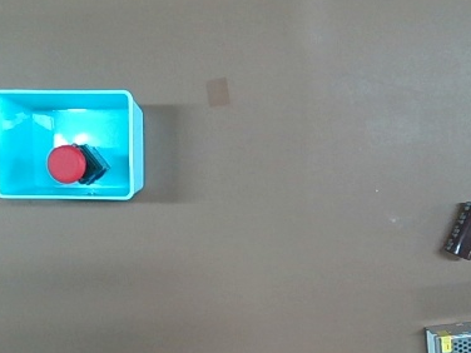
object width the red cap (meters): 0.038
